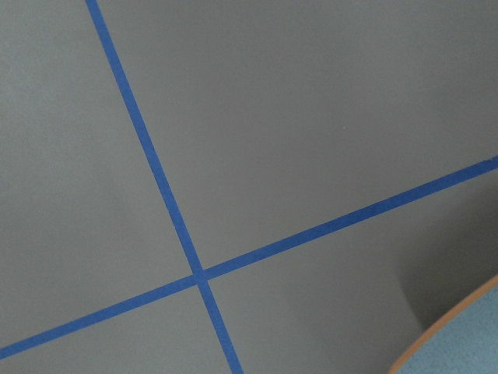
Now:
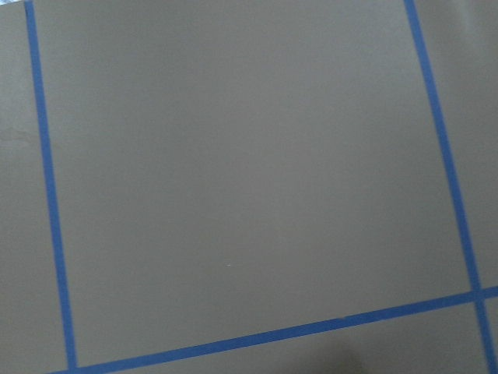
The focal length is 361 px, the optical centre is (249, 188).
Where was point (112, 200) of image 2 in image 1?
[195, 84]
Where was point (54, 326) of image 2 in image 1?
[161, 232]
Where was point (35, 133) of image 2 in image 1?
[92, 28]
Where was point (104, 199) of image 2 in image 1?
[186, 84]
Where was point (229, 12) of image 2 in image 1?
out of view
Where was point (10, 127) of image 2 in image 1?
[63, 28]
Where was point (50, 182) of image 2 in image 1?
[122, 79]
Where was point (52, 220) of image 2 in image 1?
[133, 120]
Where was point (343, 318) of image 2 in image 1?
[487, 162]
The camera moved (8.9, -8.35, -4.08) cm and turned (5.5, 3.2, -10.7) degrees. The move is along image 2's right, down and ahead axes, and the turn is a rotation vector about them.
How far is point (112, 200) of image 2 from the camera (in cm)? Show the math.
Same point in image 1: (195, 84)
Lens distortion: small
Corrected for the turn = (195, 84) rotated by (-5.5, -3.2, 10.7) degrees = (193, 110)
Shift in y = 110 - 200 = -90 px
Pixels from centre = 110 - 188 = -78 px
Depth = (focal length * move down - pixels from centre * move ahead) / shift = (361 * (-8.35) - (-78) * (-4.08)) / (-90) = (-3014.35 - 318.24) / (-90) = -3332.59 / (-90) = 37.0 cm
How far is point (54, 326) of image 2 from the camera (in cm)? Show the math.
Same point in image 1: (161, 232)
Lens distortion: small
Corrected for the turn = (161, 232) rotated by (-5.5, -3.2, 10.7) degrees = (128, 249)
Shift in y = 249 - 326 = -77 px
Pixels from centre = 249 - 188 = 61 px
Depth = (focal length * move down - pixels from centre * move ahead) / shift = (361 * (-8.35) - 61 * (-4.08)) / (-77) = (-3014.35 - (-248.88)) / (-77) = -2765.47 / (-77) = 35.9 cm
